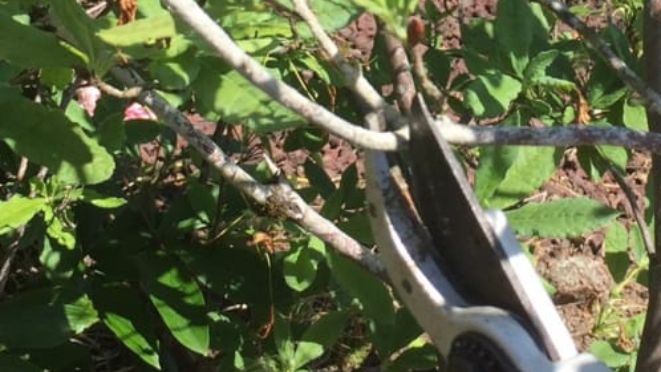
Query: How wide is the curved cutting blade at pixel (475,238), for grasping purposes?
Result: Edge to edge, the curved cutting blade at pixel (475,238) spans 2.0 cm.
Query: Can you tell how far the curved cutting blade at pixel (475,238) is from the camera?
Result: Relative to the camera, the curved cutting blade at pixel (475,238) sits at a depth of 49.6 cm.
